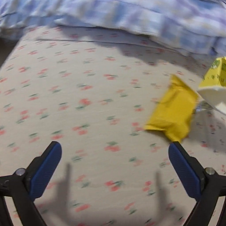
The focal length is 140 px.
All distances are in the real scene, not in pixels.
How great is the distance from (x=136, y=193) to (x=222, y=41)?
31.9cm

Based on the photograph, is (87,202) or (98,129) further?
(98,129)

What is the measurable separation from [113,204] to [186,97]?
0.623 feet

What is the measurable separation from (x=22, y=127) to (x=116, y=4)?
255mm

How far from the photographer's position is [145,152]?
162 mm

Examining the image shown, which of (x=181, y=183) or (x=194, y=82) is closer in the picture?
(x=181, y=183)

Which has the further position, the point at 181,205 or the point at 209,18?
the point at 209,18

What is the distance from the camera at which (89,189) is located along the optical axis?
12.9 cm

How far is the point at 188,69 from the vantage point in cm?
27.1

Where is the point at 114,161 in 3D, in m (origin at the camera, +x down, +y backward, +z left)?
(0.057, -0.150, -0.002)

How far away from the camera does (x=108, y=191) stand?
132 millimetres

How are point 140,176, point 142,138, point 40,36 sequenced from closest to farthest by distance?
1. point 140,176
2. point 142,138
3. point 40,36

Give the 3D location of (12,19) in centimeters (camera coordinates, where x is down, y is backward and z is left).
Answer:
(-25.4, -23.4, 28.3)

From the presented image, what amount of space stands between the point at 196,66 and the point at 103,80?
250mm

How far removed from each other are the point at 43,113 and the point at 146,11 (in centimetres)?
24.2

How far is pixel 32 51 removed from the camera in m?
0.210

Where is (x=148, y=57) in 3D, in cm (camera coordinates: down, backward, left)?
(-11.5, -25.9, -7.2)

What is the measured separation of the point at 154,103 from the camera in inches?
8.00

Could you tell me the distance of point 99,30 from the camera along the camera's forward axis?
254 mm

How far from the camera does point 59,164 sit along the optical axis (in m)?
0.136

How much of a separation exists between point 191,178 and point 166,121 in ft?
0.356

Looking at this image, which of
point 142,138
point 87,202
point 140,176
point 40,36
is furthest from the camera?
point 40,36

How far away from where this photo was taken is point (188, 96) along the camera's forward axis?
206 millimetres
